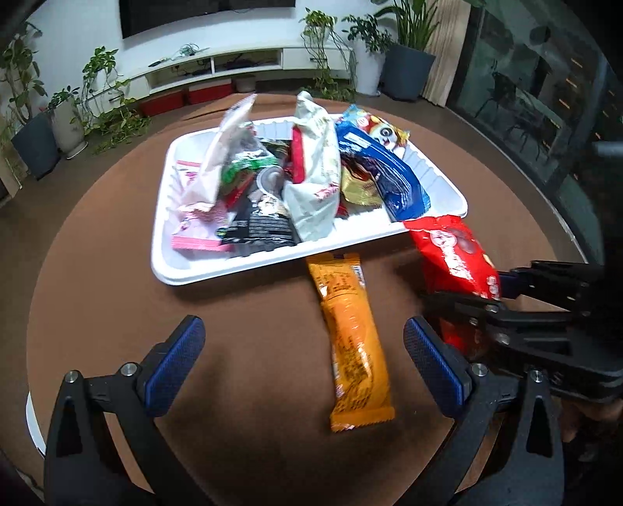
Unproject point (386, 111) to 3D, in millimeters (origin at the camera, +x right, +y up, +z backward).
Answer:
(611, 1029, -1483)

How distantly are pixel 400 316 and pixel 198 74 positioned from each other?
6.153ft

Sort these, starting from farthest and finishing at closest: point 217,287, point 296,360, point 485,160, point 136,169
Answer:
point 485,160 > point 136,169 > point 217,287 > point 296,360

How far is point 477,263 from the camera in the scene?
0.364 ft

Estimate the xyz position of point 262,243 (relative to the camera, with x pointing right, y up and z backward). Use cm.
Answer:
(-2.5, 0.5, -14.5)

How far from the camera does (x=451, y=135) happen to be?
1.427 m

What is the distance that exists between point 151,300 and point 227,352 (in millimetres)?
65

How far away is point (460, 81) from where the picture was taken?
5.125ft

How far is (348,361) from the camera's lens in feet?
0.354

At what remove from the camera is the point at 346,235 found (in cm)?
14.3

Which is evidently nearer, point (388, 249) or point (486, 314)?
point (486, 314)

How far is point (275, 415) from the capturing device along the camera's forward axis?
103mm

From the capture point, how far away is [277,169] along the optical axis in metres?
0.164

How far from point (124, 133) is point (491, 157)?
2.691 metres

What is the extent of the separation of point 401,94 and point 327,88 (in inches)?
26.91

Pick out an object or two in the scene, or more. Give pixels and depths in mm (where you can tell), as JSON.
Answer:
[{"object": "brown round bench", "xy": [97, 280], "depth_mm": 139}, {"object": "white tray", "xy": [234, 269], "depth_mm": 128}, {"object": "orange snack bar", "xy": [352, 339], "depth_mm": 111}, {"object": "blue wrapper", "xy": [386, 175], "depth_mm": 185}, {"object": "white pouch", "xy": [315, 175]}]

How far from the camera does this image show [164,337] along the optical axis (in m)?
0.123

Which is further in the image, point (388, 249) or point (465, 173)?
point (465, 173)
